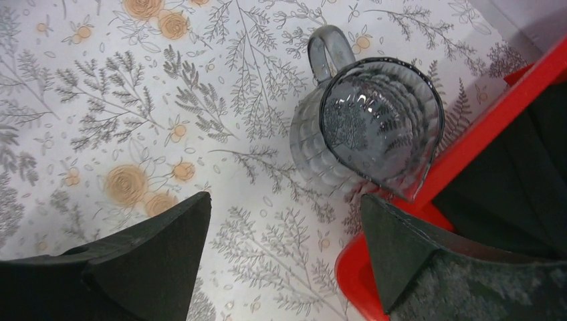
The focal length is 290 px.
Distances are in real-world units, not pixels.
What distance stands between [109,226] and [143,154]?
7.2cm

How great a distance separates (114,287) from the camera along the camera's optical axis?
6.8 cm

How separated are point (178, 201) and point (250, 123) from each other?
9.8cm

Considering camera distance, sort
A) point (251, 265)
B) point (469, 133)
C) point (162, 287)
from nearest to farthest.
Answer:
point (162, 287) < point (469, 133) < point (251, 265)

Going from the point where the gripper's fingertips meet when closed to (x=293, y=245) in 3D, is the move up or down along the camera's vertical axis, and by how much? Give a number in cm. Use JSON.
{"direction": "down", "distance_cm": 5.6}

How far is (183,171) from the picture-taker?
267mm

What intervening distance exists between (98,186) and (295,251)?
0.192m

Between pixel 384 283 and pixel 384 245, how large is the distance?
0.015 meters

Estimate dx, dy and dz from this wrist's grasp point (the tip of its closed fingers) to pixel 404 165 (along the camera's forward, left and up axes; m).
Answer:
(0.056, -0.085, 0.017)

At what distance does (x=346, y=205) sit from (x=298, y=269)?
2.81 inches

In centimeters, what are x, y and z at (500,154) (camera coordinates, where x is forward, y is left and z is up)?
(21.7, -16.2, 0.7)

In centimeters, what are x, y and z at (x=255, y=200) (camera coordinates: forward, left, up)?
(26.5, 2.8, -3.4)

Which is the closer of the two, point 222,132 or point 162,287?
point 162,287

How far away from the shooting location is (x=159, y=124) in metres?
0.271

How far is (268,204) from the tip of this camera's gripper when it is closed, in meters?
0.117

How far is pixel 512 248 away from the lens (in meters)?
0.217

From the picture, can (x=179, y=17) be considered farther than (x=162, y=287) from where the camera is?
Yes

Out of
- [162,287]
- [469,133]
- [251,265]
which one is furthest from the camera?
[251,265]

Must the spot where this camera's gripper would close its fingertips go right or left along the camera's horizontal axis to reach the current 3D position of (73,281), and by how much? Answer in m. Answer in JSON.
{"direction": "left", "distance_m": 0.040}

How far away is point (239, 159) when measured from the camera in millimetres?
268

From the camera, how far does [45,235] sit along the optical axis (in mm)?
263

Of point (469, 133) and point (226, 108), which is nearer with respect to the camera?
point (469, 133)

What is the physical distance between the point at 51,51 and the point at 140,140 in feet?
0.414

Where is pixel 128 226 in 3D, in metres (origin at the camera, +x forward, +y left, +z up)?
(0.263, 0.145, -0.057)

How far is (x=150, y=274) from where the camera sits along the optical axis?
8.5cm

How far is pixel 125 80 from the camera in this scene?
275mm

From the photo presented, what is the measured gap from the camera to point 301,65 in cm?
27.5
